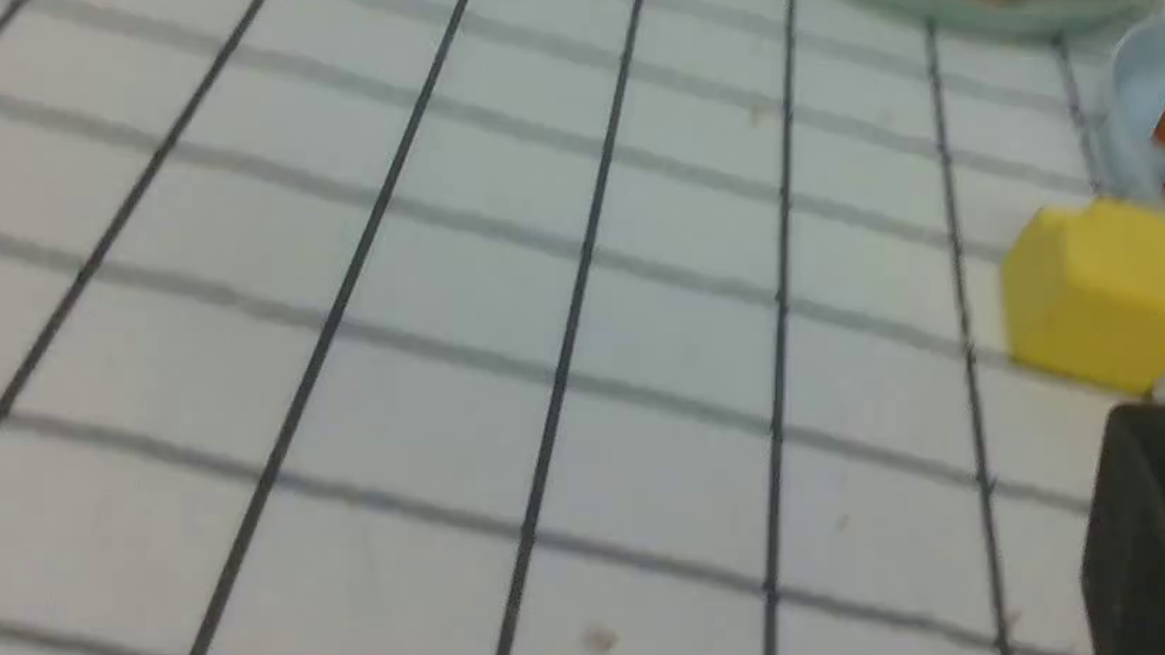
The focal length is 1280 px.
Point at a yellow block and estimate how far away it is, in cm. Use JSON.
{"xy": [1098, 294], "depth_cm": 29.6}
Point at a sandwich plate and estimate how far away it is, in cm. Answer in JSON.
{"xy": [1137, 77], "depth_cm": 42.6}
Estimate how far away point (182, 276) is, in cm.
26.4
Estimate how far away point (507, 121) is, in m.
0.330
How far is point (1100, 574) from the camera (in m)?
0.114
